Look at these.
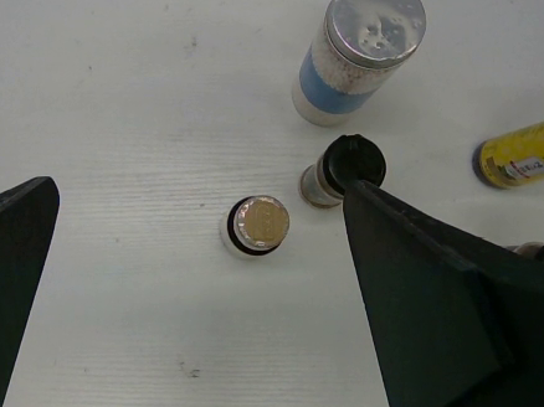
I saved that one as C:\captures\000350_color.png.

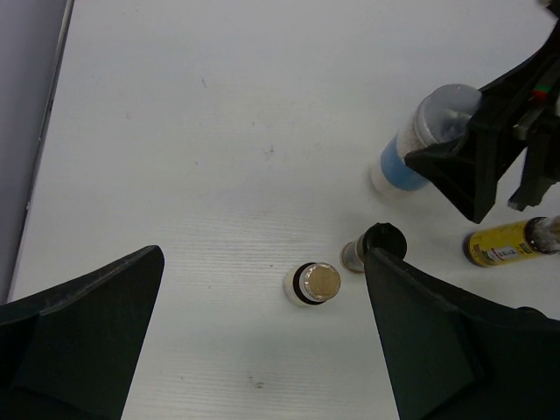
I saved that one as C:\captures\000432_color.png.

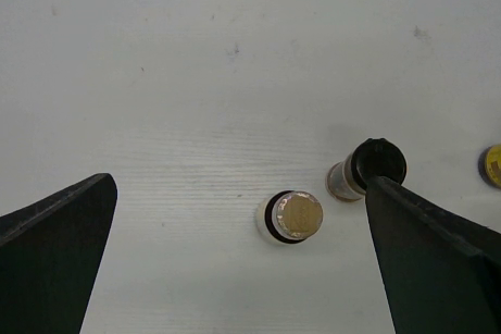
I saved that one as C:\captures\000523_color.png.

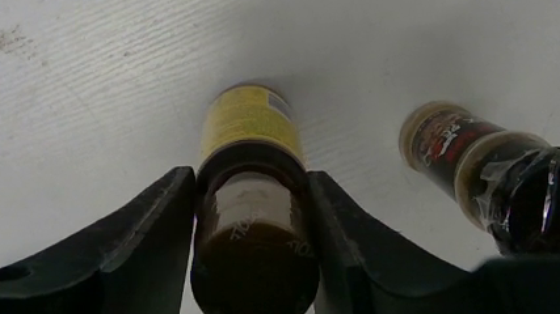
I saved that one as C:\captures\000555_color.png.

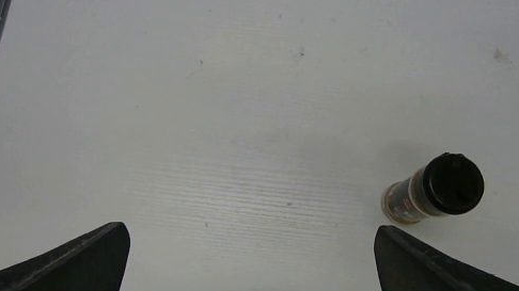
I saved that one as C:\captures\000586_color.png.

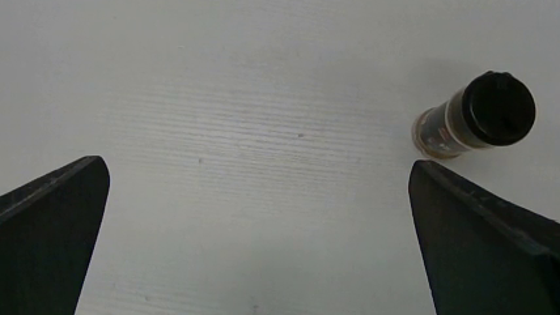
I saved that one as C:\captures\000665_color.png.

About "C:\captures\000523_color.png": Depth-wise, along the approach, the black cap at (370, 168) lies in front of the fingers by 0.093 meters.
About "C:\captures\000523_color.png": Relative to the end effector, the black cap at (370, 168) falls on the right.
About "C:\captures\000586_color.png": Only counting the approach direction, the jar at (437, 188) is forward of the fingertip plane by 0.088 meters.
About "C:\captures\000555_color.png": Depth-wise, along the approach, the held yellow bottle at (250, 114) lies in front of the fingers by 0.038 meters.
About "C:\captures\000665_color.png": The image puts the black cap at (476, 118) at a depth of 0.273 meters.
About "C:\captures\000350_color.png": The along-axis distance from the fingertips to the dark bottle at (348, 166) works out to 0.098 meters.
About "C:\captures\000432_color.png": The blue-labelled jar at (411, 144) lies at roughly 0.280 meters from the camera.
